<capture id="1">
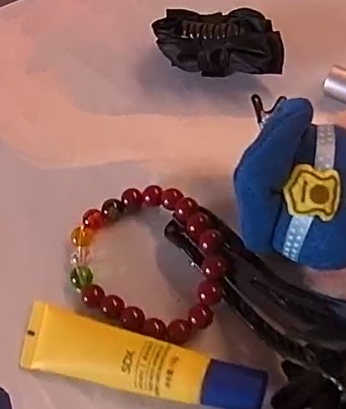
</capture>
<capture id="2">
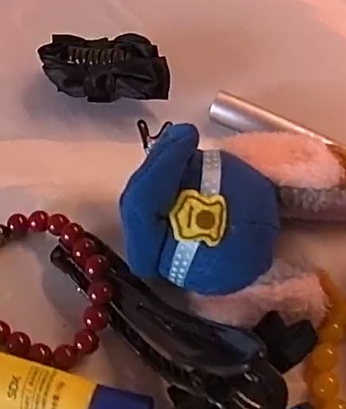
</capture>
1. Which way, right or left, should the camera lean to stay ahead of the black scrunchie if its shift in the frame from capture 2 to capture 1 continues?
right
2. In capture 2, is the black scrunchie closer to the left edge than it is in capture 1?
yes
